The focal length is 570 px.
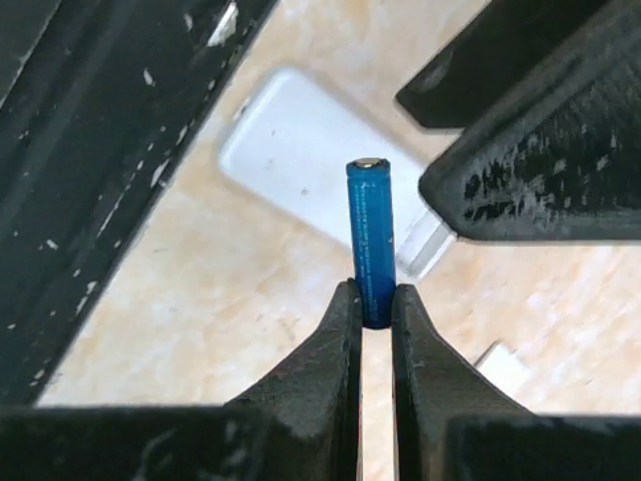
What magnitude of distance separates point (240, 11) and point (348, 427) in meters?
0.204

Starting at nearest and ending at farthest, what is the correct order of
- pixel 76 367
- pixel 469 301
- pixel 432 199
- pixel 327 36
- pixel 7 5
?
pixel 432 199 < pixel 7 5 < pixel 327 36 < pixel 76 367 < pixel 469 301

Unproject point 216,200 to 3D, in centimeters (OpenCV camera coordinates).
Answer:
(-4.5, -1.8, 26.4)

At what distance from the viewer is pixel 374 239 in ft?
0.438

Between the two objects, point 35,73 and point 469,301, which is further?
point 469,301

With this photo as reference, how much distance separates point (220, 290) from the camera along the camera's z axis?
28.5 centimetres

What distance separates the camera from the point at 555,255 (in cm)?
35.9

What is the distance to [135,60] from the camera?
8.88 inches

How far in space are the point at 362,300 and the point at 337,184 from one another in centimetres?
13.4

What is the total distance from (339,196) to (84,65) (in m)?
0.114

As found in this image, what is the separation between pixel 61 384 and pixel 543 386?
31.9 centimetres

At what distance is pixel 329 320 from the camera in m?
0.116

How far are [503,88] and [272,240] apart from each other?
6.47 inches

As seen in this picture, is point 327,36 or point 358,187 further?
point 327,36

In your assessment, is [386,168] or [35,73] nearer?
[386,168]

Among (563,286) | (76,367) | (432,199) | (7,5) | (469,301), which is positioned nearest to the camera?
(432,199)

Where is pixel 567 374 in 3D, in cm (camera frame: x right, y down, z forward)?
(18.9, 10.3, 42.1)

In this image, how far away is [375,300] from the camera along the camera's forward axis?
0.433ft

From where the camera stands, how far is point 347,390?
8.2 cm

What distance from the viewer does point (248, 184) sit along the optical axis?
24.7 cm

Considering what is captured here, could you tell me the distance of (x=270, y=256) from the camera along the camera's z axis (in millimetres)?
286

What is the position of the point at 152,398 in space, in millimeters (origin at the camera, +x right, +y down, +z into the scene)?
(-80, 77, 297)
